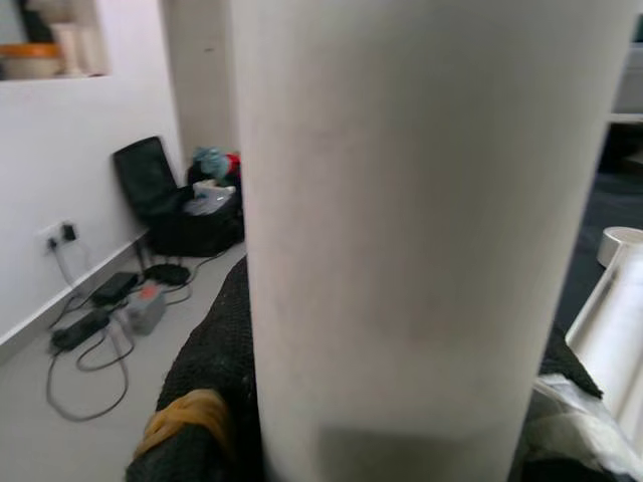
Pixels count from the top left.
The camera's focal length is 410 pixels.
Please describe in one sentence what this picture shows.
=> A large, pale cylindrical object fills the centre of the view between dark, textured gripper fingers, with a room containing a chair, cables and a white wall visible behind it.
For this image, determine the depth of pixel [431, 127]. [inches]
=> 1.7
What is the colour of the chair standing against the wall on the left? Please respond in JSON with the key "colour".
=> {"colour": "black"}
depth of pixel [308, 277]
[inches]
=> 2.1
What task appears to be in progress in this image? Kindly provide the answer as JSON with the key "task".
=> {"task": "grasping or holding a pale cylindrical object with a gripper"}
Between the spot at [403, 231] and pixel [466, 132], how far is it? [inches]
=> 0.5
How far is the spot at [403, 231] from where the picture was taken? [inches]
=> 1.9
